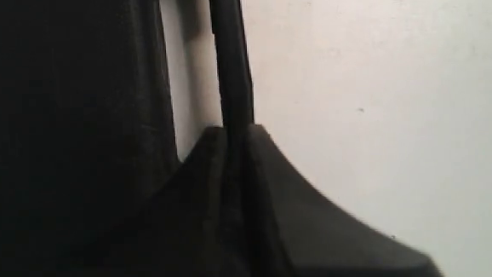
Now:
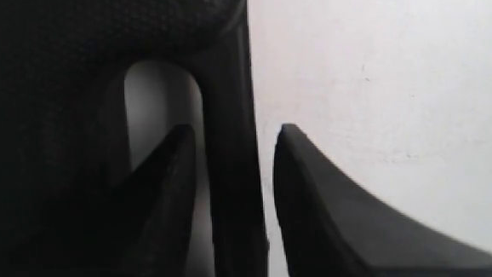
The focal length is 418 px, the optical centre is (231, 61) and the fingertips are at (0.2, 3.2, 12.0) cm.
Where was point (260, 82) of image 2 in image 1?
[245, 0]
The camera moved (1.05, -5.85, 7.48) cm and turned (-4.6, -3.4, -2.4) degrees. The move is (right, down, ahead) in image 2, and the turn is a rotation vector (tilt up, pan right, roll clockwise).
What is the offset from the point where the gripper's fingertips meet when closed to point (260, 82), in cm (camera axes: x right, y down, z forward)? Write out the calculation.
Match in image 1: (245, 0)
Lens distortion: small
Without the rotation = (245, 0) rotated by (4.6, 3.4, 2.4) degrees = (274, -34)
Shift in y = -34 - 82 = -116 px
Pixels from centre = -34 - 61 = -95 px
Depth = (focal length * move down - pixels from centre * move ahead) / shift = (418 * (-5.85) - (-95) * 7.48) / (-116) = (-2445.3 - (-710.6)) / (-116) = -1734.7 / (-116) = 15.0 cm
Right of the camera = (x - centre x) * depth / focal length = (260 - 231) * 15.0 / 418 = 1.0 cm
Down from the camera = (y - centre y) * depth / focal length = (82 - 61) * 15.0 / 418 = 0.8 cm
Offset = (right, down, depth) - fingertips = (1.0, 0.8, 15.0) - (0.2, 3.2, 12.0) = (0.8, -2.4, 3.0) cm
Between the fingers? no
